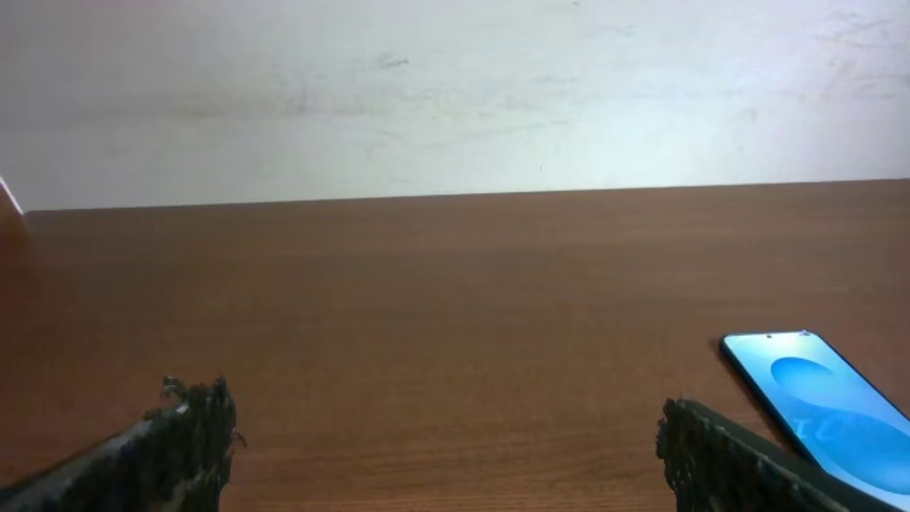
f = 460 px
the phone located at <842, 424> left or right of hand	Right
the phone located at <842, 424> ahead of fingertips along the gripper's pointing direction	5.6 inches
